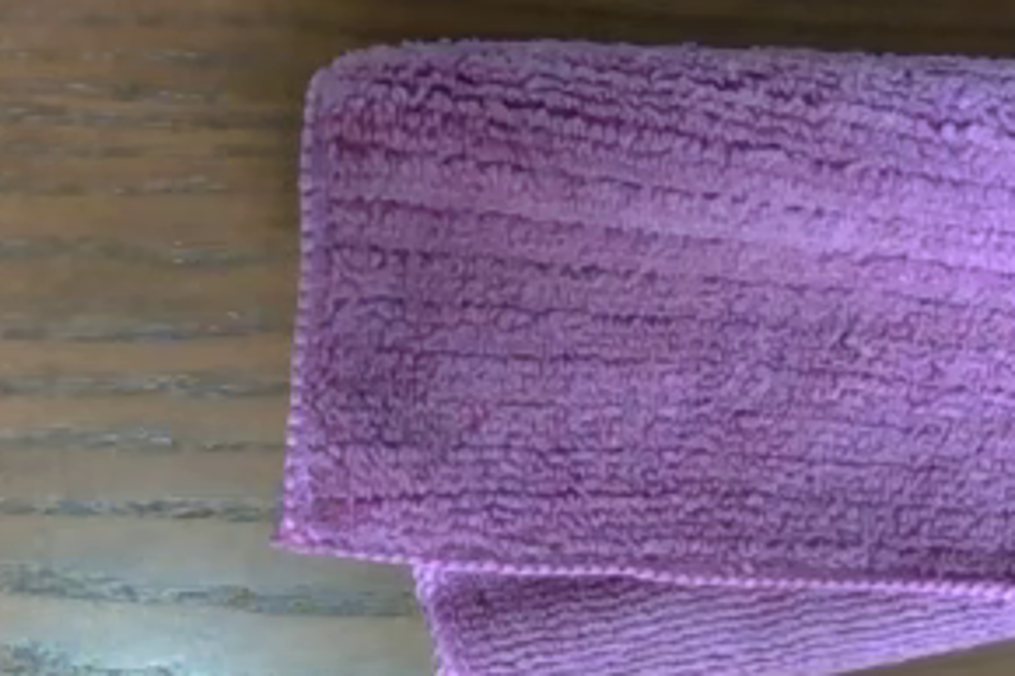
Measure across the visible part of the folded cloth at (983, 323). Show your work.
True size ≈ 10.0 cm
Endpoints: (968, 60), (1002, 637)
Apparent size = √((1002 − 968)² + (637 − 60)²) = 578 px
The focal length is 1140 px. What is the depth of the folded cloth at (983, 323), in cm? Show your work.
Depth = focal length × true size / apparent size = 1140 × 10.0 / 578 = 19.7 cm
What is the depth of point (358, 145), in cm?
15.8
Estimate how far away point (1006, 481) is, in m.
0.19
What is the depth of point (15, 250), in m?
0.18
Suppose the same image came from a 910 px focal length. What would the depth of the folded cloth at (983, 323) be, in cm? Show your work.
Depth = focal length × true size / apparent size = 910 × 10.0 / 578 = 15.7 cm
